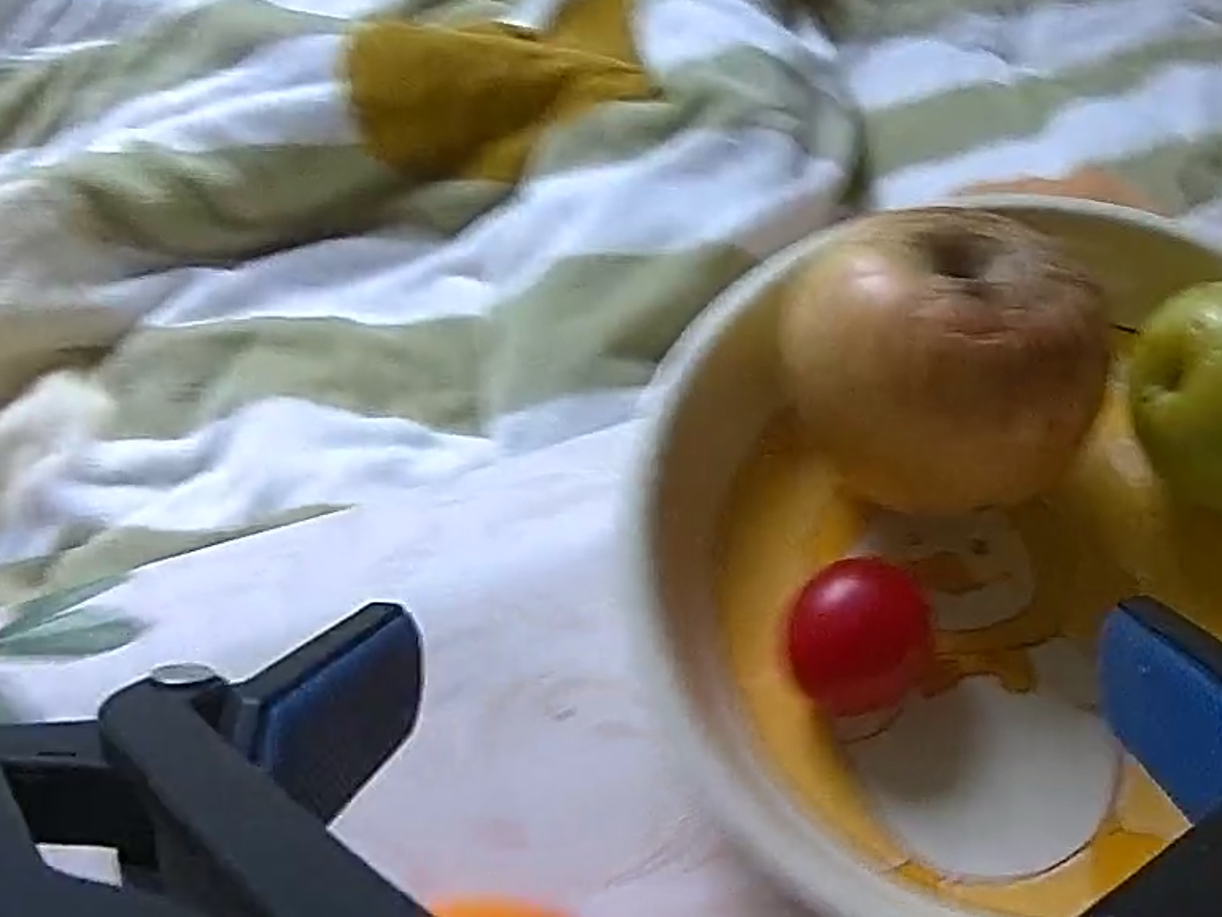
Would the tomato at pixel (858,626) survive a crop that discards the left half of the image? Yes.
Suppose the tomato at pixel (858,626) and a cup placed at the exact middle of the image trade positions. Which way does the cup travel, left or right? Right.
